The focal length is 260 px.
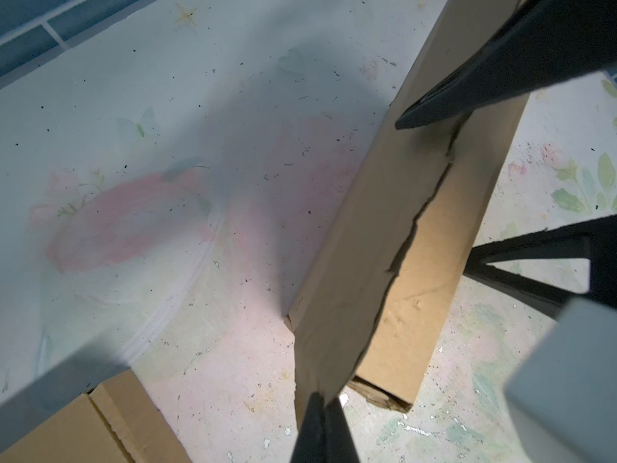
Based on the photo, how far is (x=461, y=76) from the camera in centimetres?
9.2

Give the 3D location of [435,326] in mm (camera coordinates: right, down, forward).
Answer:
(63, 44, 122)

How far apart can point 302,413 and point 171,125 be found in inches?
12.81

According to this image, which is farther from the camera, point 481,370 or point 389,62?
point 389,62

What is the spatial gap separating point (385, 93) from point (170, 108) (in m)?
0.268

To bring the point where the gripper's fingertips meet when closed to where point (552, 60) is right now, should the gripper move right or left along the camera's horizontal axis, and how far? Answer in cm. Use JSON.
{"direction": "right", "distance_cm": 6.0}

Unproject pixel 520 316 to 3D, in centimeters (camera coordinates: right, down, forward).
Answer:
(26.9, 10.1, 30.7)

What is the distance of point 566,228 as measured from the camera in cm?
13.5

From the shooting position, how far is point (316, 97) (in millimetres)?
344

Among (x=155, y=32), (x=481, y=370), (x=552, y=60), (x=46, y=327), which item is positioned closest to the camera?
(x=552, y=60)

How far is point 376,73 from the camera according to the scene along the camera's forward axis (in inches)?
14.15

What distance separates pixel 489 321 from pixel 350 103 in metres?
0.313

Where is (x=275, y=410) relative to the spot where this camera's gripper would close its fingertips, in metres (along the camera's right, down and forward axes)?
(-0.038, 0.119, 0.174)

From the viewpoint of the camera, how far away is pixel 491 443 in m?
0.273

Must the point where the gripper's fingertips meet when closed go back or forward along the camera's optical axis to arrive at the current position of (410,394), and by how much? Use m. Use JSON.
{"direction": "forward", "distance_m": 0.024}

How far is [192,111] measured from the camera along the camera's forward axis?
32.5 cm

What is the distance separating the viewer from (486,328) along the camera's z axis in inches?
11.82

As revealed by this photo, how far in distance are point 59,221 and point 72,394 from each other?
0.539 ft

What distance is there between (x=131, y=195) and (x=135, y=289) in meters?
0.096

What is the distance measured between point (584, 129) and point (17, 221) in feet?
2.374

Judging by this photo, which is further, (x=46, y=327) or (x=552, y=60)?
(x=46, y=327)

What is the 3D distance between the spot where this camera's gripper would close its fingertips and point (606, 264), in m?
0.142

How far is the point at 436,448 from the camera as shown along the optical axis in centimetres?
26.7

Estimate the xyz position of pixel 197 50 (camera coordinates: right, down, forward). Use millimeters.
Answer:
(-134, -205, 342)

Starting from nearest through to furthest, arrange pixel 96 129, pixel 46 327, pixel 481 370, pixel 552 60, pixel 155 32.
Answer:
pixel 552 60 < pixel 46 327 < pixel 481 370 < pixel 96 129 < pixel 155 32

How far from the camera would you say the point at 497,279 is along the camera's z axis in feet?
0.443
